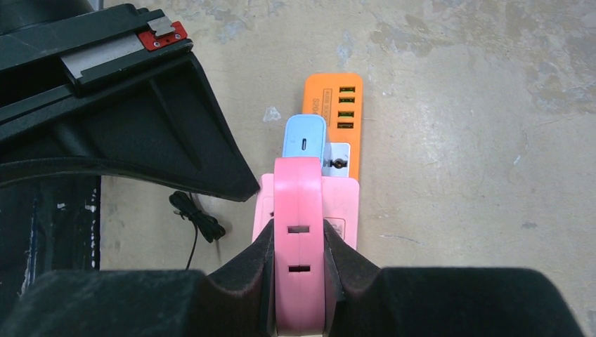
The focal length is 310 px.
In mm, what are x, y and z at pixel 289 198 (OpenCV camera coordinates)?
(-5, 8, 101)

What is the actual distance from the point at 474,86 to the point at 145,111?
0.863ft

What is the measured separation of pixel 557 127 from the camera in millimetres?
250

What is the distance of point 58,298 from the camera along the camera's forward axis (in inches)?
1.32

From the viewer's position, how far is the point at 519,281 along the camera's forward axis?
0.035 meters

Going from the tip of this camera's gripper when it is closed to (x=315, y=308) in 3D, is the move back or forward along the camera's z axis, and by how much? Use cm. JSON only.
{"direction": "back", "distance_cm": 10.0}

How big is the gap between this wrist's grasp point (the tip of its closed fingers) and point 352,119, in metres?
0.124

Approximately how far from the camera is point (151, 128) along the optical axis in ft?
0.468

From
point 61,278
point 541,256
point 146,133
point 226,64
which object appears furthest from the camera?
point 226,64

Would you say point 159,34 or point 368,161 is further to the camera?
point 368,161

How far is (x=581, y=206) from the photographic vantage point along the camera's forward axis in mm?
234

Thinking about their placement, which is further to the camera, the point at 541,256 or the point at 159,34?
the point at 541,256

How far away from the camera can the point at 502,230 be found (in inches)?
9.37

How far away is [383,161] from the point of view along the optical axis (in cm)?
26.4

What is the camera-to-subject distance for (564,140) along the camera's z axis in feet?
0.811

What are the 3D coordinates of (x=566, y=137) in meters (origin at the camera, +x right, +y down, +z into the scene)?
(0.215, -0.029, 0.247)

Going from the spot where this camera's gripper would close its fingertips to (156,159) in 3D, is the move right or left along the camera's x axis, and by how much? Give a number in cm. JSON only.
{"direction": "left", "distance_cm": 6.8}

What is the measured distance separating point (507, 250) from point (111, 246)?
34.0 cm

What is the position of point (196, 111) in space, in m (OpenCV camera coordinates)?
(-0.055, -0.031, 0.155)

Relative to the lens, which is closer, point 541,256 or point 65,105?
point 65,105

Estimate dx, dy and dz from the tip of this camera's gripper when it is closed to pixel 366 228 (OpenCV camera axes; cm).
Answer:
(5.4, 2.0, 10.5)

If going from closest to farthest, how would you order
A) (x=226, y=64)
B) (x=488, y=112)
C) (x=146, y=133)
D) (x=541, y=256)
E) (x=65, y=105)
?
(x=65, y=105) < (x=146, y=133) < (x=541, y=256) < (x=488, y=112) < (x=226, y=64)

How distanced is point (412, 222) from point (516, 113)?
0.131 m

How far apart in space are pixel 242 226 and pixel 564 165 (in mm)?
271

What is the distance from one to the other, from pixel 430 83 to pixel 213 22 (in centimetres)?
23.2

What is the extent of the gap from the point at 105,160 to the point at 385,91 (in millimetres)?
230

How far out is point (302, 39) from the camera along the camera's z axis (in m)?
0.304
